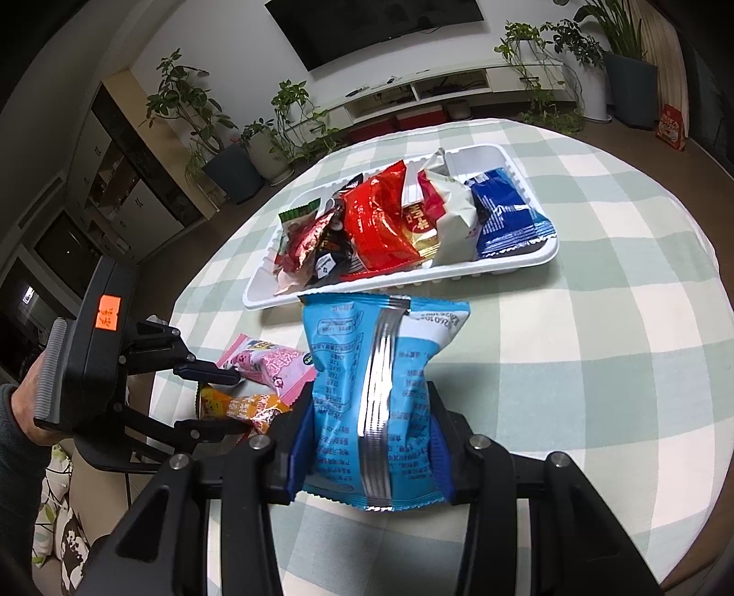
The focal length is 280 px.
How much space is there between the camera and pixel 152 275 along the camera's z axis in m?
2.632

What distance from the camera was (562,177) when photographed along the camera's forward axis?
217 mm

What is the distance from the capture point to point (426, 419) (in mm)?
88

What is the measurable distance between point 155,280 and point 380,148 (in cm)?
309.4

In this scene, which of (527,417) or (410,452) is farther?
(527,417)

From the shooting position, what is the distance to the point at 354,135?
5.867 feet

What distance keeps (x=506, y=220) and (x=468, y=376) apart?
0.362 feet

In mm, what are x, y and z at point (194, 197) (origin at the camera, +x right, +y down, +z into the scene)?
(-1864, -1291, 2406)

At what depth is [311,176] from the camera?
45.5 cm

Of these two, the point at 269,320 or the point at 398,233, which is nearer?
the point at 398,233

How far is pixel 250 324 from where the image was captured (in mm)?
277

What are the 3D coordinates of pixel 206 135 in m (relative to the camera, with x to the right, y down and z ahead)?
(-1.429, -1.615, 1.803)

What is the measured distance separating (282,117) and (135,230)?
299.2 centimetres

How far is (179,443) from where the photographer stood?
5.85 inches

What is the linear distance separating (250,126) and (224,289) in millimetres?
2141

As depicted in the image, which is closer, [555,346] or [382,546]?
[382,546]

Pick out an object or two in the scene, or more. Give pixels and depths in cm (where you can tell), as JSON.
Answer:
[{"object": "wall-mounted television", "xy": [374, 32]}, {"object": "low white media console", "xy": [458, 87], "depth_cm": 133.6}]

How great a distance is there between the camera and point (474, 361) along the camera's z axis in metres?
0.158
